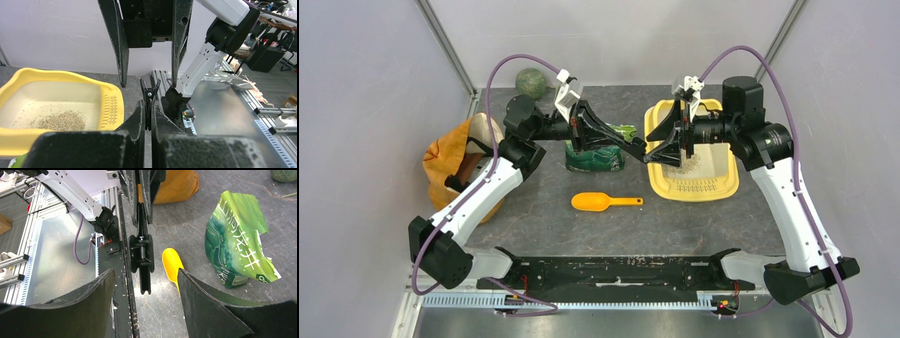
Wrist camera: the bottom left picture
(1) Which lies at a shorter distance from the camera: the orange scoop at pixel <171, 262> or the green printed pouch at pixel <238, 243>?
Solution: The green printed pouch.
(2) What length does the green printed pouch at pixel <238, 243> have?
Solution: 248 millimeters.
